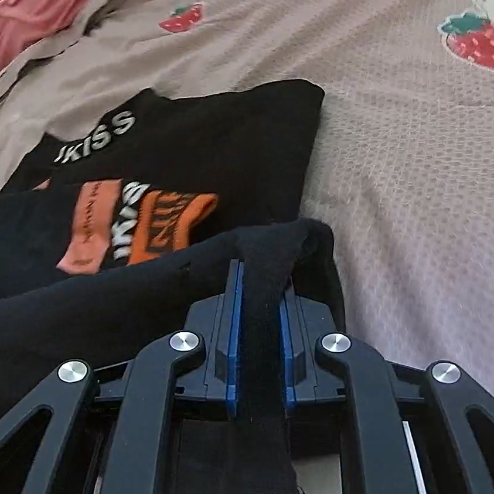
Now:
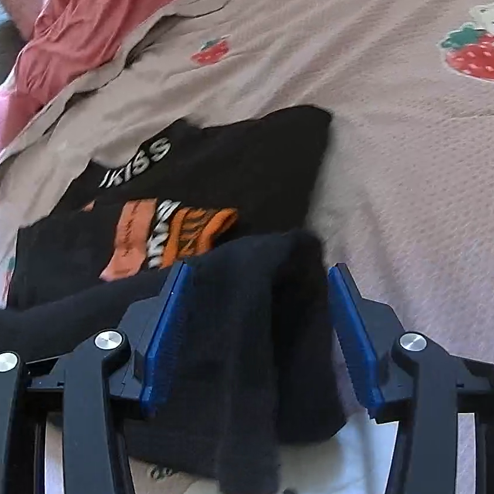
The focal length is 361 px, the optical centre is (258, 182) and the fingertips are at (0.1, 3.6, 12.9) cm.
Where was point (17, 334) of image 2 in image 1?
out of view
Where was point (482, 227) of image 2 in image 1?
out of view
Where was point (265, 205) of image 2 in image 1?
[248, 190]
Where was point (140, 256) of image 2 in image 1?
[103, 245]
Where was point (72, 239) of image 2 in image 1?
[27, 223]
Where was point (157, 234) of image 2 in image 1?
[123, 220]
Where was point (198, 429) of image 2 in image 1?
[191, 451]
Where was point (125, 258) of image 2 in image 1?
[85, 246]
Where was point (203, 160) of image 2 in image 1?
[172, 137]
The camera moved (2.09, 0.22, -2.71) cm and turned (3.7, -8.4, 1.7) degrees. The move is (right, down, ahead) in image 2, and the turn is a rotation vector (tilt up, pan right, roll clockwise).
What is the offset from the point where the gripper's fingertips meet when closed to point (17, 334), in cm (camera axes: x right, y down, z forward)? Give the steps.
In image 1: out of view, so can't triangulate
Depth ≈ 22.4 cm
Right of the camera ≈ -19.6 cm
Down from the camera ≈ 12.3 cm
Offset = (right, down, depth) - fingertips = (-19.6, 12.3, 22.4) - (0.1, 3.6, 12.9) = (-19.7, 8.7, 9.5) cm
Is that point where the fingertips would close? no
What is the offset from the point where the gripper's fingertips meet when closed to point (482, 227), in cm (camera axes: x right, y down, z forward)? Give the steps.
In image 1: out of view, so can't triangulate
Depth ≈ 14.5 cm
Right of the camera ≈ 10.5 cm
Down from the camera ≈ 2.1 cm
Offset = (right, down, depth) - fingertips = (10.5, 2.1, 14.5) - (0.1, 3.6, 12.9) = (10.4, -1.5, 1.6) cm
Is that point where the fingertips would close? no
